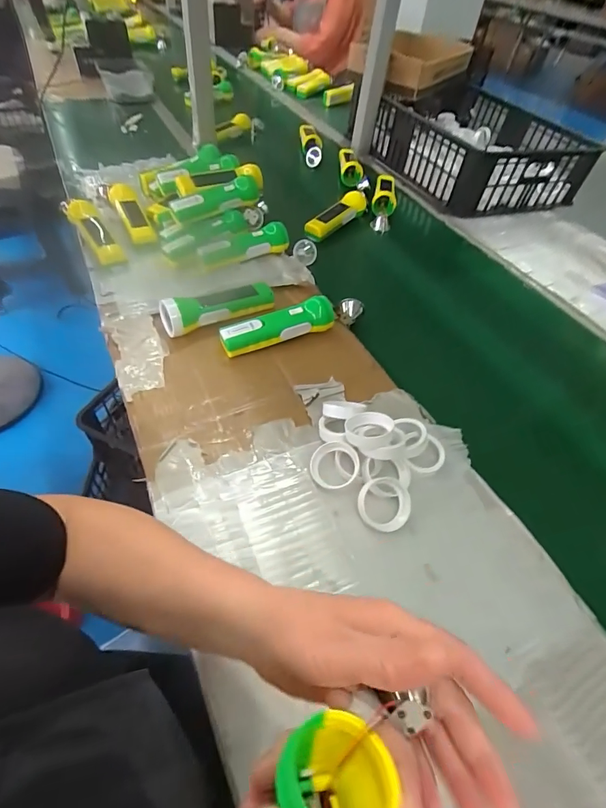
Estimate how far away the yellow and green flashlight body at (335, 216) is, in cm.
81.8
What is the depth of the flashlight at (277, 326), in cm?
56.6
